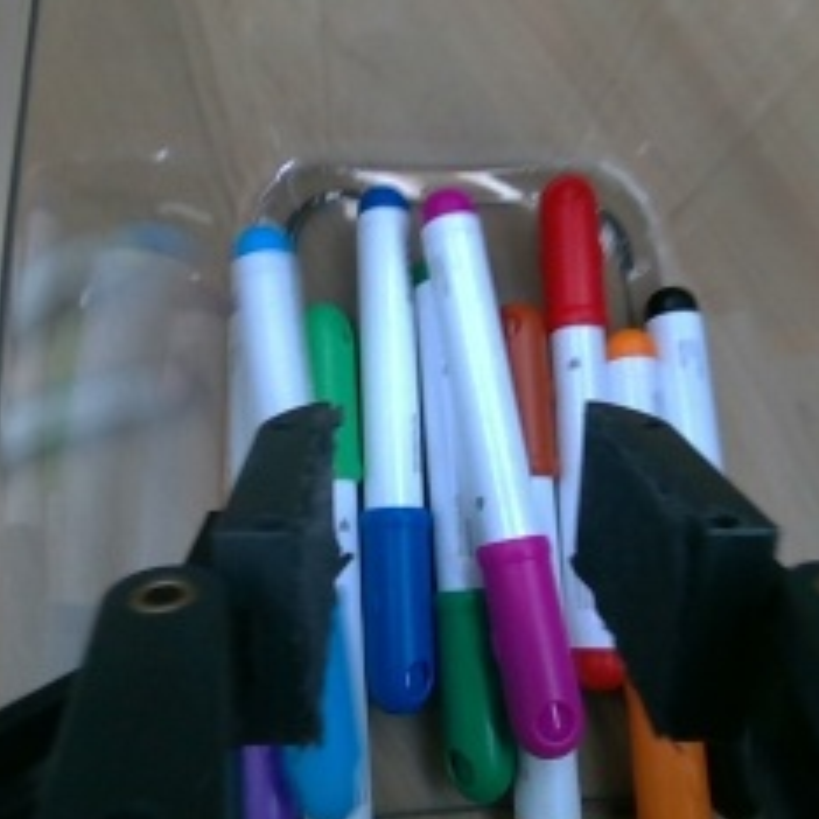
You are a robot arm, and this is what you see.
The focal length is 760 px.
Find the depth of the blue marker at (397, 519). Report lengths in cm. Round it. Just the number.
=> 18
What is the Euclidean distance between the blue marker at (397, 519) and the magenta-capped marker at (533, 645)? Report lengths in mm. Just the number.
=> 42
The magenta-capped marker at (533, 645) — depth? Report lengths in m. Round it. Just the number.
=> 0.17
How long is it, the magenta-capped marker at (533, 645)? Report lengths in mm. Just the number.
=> 47
